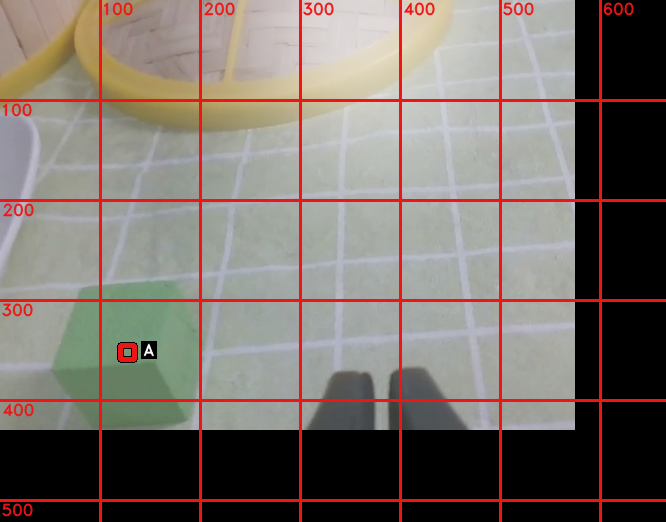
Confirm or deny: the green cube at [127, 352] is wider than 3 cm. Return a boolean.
True
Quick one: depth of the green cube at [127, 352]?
24.3 cm.
